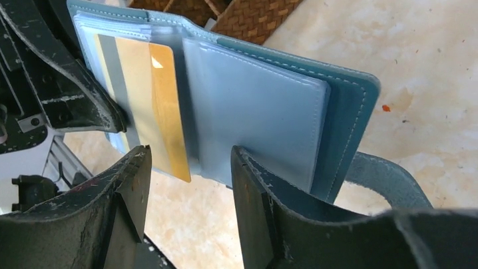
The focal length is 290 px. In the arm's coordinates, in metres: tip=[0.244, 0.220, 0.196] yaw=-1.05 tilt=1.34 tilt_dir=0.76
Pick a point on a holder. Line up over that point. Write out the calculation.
Holder: at (260, 99)
Going straight down, the gripper lands at: (190, 151)
Gap right in the image ≈ 0.048 m
Gap up in the image ≈ 0.012 m
Image right, in the arm's axes = (cos(yaw), sin(yaw)) = (cos(-1.05), sin(-1.05)) = (0.498, -0.867)
Image up, in the arm's axes = (-sin(yaw), cos(yaw)) = (0.867, 0.498)
Move = gap right × image right + gap up × image up = 0.048 × (0.498, -0.867) + 0.012 × (0.867, 0.498) = (0.034, -0.036) m
Target = tip + move = (0.244, 0.220) + (0.034, -0.036) = (0.278, 0.184) m
Length of the move = √(0.034² + (-0.036)²) = 0.050 m
Already lined up (within 0.02 m)? 0.050 ≥ 0.02, so no
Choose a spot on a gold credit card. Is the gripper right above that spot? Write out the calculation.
Gold credit card: at (161, 106)
Going straight down, the gripper lands at: (190, 151)
Gap right in the image ≈ -0.001 m
Gap up in the image ≈ 0.020 m
Image right, in the arm's axes = (cos(yaw), sin(yaw)) = (cos(-1.05), sin(-1.05)) = (0.498, -0.867)
Image up, in the arm's axes = (-sin(yaw), cos(yaw)) = (0.867, 0.498)
Move = gap right × image right + gap up × image up = -0.001 × (0.498, -0.867) + 0.020 × (0.867, 0.498) = (0.017, 0.011) m
Target = tip + move = (0.244, 0.220) + (0.017, 0.011) = (0.261, 0.231) m
Length of the move = √(0.017² + 0.011²) = 0.02025 m
Lined up (within 0.02 m)? 0.02025 ≥ 0.02, so no
